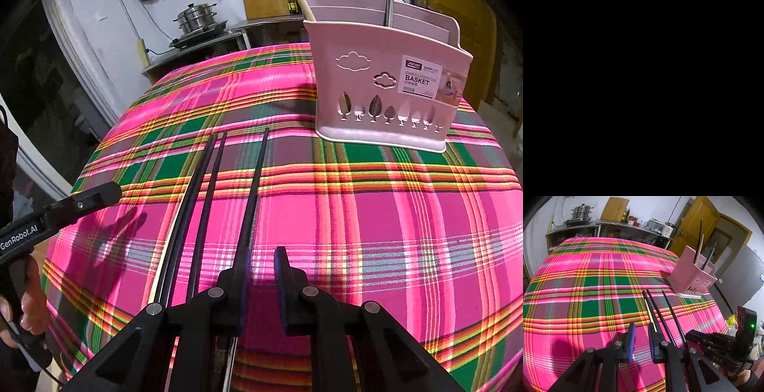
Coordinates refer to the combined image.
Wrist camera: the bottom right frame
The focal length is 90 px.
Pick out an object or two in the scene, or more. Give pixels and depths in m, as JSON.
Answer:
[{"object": "cloth", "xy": [583, 289], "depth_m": 0.174}, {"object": "basket", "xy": [691, 277], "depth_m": 0.227}]

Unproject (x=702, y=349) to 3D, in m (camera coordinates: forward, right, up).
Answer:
(0.132, 0.113, -0.091)

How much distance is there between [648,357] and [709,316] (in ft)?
0.943

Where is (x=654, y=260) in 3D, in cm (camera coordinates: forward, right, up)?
(37.8, 5.1, 18.2)

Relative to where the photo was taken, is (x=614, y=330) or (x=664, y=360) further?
(x=614, y=330)

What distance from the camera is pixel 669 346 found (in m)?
0.073

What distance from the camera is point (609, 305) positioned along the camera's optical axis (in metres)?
0.178

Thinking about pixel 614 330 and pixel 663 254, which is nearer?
pixel 614 330

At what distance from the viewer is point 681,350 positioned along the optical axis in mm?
71

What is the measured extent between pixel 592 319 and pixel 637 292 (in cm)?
12.2

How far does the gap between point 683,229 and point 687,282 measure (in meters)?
1.502

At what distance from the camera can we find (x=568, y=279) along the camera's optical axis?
172mm

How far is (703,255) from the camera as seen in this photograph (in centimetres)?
278.7

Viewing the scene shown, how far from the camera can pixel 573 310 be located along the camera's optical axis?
14.0 cm

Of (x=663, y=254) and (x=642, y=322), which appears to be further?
(x=663, y=254)

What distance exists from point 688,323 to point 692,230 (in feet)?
5.764

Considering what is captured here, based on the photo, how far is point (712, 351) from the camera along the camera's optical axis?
0.104 metres

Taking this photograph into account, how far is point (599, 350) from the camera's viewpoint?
7.0cm
